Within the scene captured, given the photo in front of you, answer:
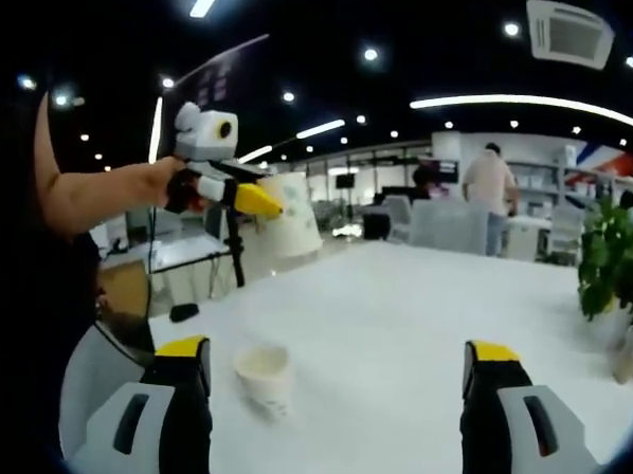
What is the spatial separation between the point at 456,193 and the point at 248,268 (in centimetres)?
346.8

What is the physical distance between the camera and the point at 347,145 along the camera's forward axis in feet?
18.537

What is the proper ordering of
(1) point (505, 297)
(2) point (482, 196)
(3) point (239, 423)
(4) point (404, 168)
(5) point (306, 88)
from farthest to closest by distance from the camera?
(4) point (404, 168) → (5) point (306, 88) → (2) point (482, 196) → (1) point (505, 297) → (3) point (239, 423)

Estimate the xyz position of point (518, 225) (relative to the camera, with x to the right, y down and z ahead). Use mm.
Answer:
(2280, -152, 1785)

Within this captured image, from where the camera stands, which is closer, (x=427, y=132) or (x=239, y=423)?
(x=239, y=423)

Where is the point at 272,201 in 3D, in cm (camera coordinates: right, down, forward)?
(-4.3, -3.5, 21.5)

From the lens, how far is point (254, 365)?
240mm

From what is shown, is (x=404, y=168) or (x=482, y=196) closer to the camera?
(x=482, y=196)

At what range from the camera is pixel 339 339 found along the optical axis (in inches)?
17.16

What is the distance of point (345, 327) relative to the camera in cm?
47.6

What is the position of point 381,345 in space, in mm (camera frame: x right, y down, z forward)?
(127, 217, 397)

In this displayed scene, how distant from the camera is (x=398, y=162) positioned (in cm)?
533.6

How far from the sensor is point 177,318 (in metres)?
0.505

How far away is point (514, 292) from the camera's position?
47.8cm

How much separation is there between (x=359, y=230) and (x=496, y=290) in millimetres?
4813

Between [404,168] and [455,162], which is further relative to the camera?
[404,168]

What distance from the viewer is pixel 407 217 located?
81.41 inches

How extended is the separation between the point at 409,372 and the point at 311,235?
0.292 metres

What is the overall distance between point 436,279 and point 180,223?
633.0cm

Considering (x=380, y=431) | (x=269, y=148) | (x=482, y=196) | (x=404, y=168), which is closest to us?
(x=380, y=431)

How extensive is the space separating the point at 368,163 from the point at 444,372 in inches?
232.56

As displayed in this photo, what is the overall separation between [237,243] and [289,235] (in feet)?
2.221

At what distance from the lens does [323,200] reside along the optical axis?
19.510 ft
